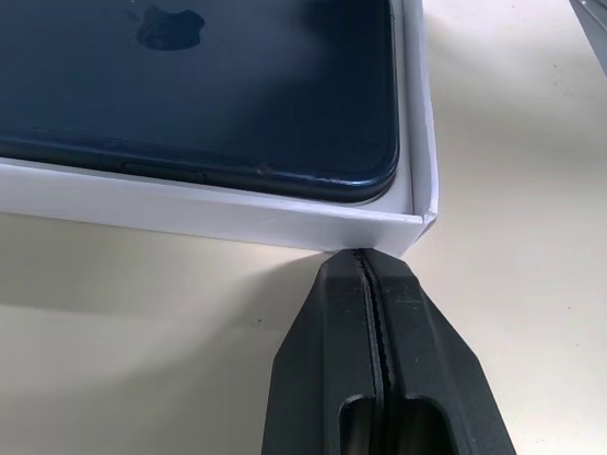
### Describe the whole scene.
An open white box sits on a pale, cream-coloured surface with a few small specks on it. Inside the box is a shiny dark blue device with an Apple logo on its back. A black gripper reaches in from the bottom of the view, its tip at the box's near edge close to a corner.

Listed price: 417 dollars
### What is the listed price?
417 dollars

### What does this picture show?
A dark blue device with an Apple logo lies in an open white box, with a black gripper right by the edge of the box.

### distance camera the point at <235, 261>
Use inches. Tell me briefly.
Its depth is about 3.9 in.

